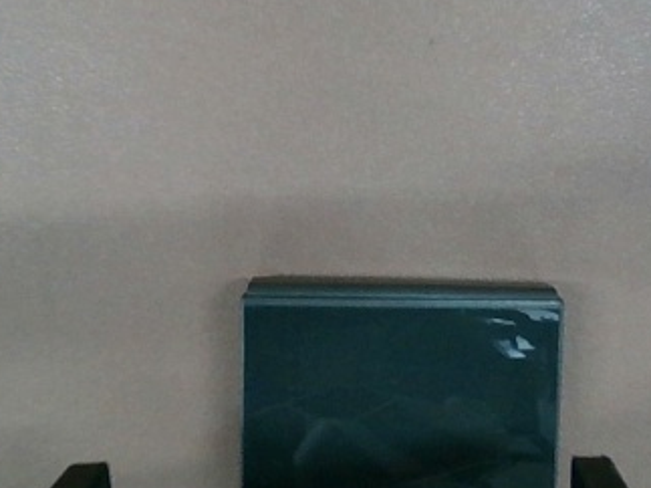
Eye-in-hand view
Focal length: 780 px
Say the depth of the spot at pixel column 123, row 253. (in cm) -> 18.8 centimetres
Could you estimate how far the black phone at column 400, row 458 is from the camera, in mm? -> 172 millimetres
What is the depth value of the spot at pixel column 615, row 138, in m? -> 0.176 metres
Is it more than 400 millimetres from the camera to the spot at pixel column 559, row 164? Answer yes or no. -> no
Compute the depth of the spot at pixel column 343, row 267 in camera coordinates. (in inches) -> 7.3 inches
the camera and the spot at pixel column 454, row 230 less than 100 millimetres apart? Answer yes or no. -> no
